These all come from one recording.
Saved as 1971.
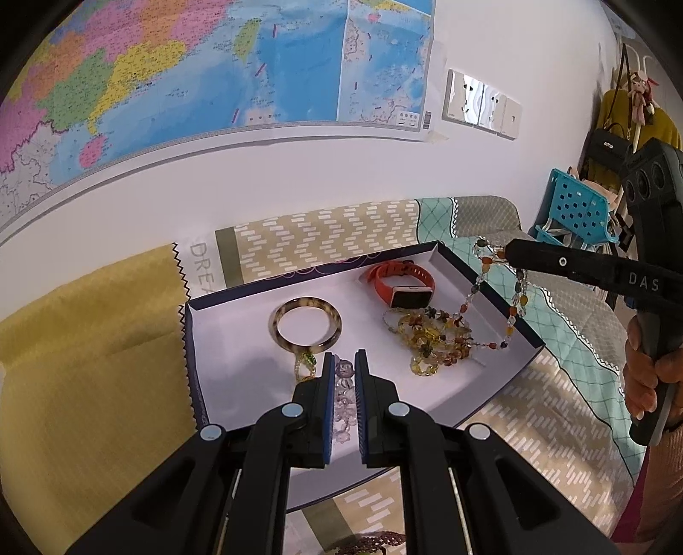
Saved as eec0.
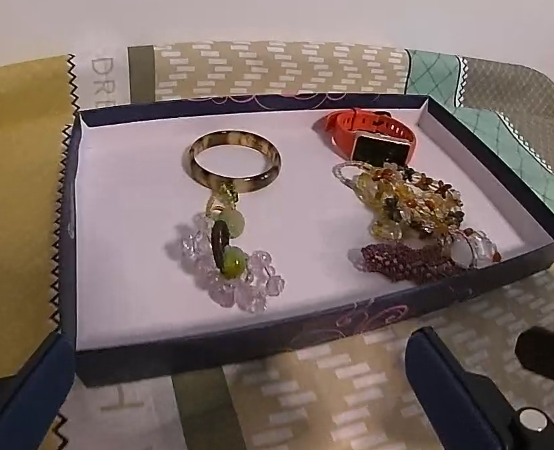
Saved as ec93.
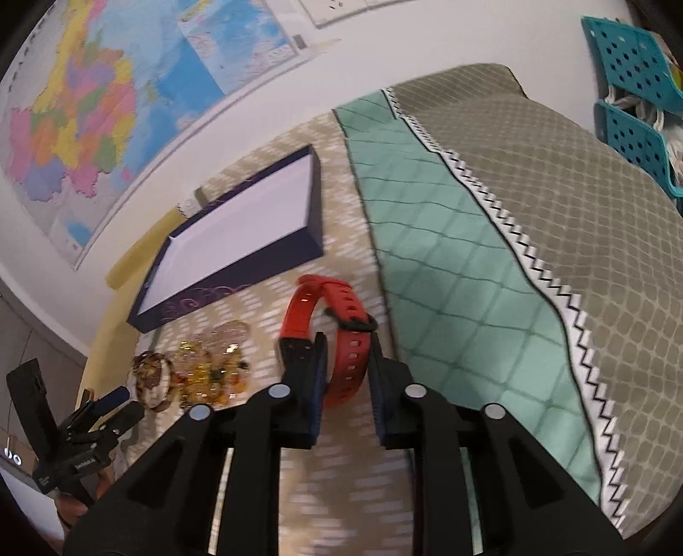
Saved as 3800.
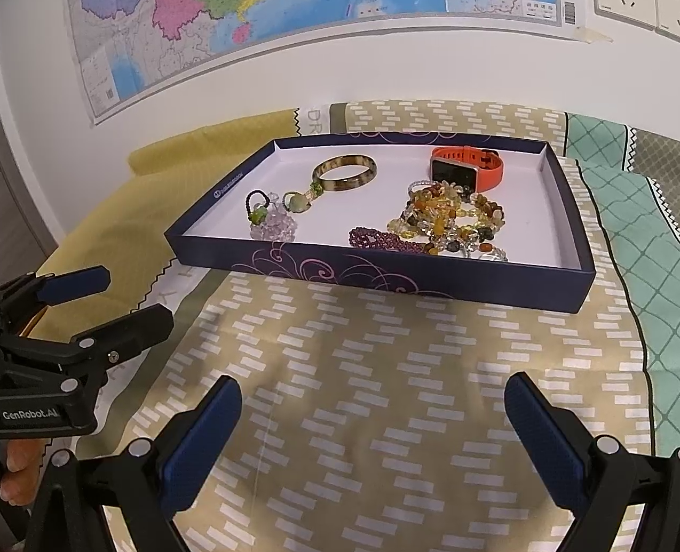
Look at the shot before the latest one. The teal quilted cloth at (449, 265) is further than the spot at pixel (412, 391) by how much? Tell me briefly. 7.3 centimeters more distance.
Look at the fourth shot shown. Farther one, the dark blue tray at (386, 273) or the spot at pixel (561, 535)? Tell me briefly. The dark blue tray at (386, 273) is farther.
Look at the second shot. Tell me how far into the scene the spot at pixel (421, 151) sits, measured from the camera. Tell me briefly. Somewhere near 32.5 centimeters.
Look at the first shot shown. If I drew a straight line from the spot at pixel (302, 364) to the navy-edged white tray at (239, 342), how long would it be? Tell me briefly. About 6.1 centimeters.
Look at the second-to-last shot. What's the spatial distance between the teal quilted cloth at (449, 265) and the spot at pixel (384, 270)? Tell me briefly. Around 4.2 centimeters.
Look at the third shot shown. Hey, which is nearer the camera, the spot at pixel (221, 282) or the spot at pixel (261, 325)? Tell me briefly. Closer: the spot at pixel (261, 325)
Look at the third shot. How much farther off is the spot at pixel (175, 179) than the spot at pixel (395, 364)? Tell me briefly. Roughly 31.9 centimeters farther from the camera.
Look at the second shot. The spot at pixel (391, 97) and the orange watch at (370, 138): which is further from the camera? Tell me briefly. It would be the spot at pixel (391, 97).
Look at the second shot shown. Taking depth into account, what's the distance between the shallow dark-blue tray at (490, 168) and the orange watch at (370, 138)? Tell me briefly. Estimated: 10.5 centimeters.
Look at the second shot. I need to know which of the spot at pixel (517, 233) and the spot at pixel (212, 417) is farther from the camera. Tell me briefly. The spot at pixel (517, 233) lies farther out.
